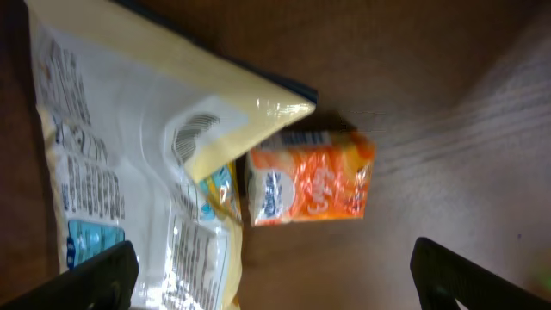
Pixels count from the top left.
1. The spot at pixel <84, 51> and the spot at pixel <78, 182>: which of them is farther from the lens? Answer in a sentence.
Of the two, the spot at pixel <84, 51> and the spot at pixel <78, 182>, the farther is the spot at pixel <78, 182>.
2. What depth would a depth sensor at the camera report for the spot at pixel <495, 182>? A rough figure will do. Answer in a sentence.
The camera's distance to the spot at pixel <495, 182> comes out to 9 inches.
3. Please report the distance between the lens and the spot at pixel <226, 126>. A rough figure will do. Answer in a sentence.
In this image, the depth of the spot at pixel <226, 126> is roughly 5 inches.
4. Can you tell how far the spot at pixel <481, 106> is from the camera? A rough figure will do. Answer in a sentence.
The scene depth at the spot at pixel <481, 106> is 7 inches.
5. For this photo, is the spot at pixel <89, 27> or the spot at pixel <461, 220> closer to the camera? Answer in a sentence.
Of the spot at pixel <461, 220> and the spot at pixel <89, 27>, the one nearer the lens is the spot at pixel <89, 27>.
